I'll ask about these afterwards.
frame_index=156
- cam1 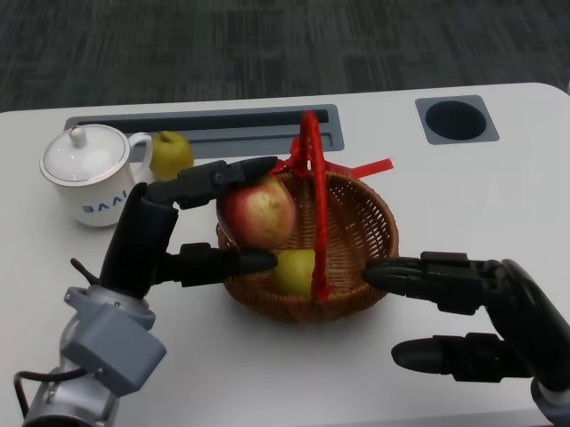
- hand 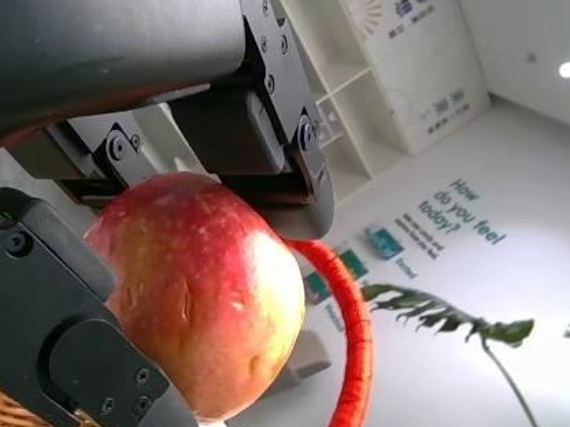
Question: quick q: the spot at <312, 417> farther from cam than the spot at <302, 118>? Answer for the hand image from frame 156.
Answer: yes

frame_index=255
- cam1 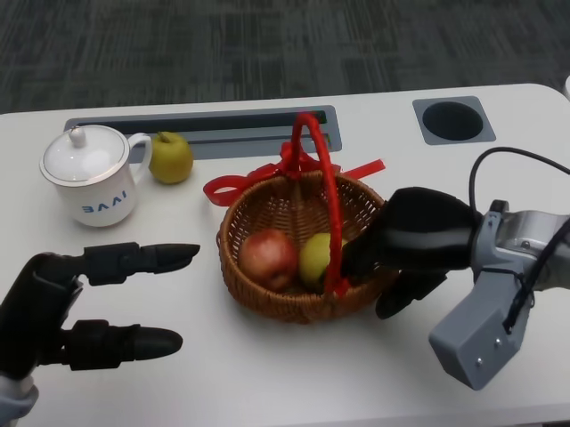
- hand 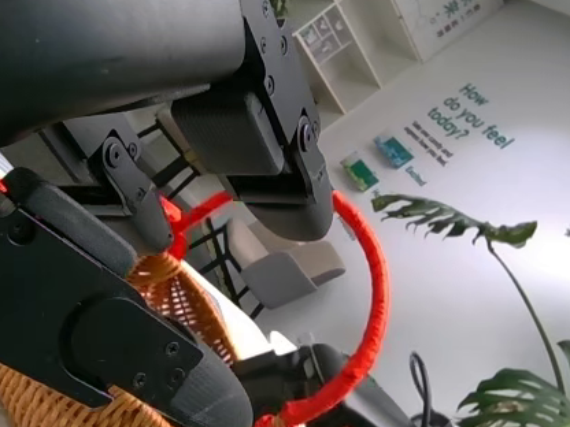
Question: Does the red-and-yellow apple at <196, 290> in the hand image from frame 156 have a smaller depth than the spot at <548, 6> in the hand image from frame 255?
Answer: yes

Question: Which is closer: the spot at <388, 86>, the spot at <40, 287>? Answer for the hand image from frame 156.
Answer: spot at <40, 287>

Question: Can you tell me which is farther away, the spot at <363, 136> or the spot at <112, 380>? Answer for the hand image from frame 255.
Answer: spot at <363, 136>

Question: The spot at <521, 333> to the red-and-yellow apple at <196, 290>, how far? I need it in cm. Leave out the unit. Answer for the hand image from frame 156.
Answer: 208

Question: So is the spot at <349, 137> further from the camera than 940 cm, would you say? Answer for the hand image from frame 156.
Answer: no

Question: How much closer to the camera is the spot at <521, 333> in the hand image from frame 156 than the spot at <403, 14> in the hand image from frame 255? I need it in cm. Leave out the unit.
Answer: 192

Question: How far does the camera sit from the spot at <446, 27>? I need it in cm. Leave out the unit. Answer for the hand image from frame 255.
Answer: 406

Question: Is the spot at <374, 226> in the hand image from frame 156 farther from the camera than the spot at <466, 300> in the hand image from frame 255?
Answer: yes

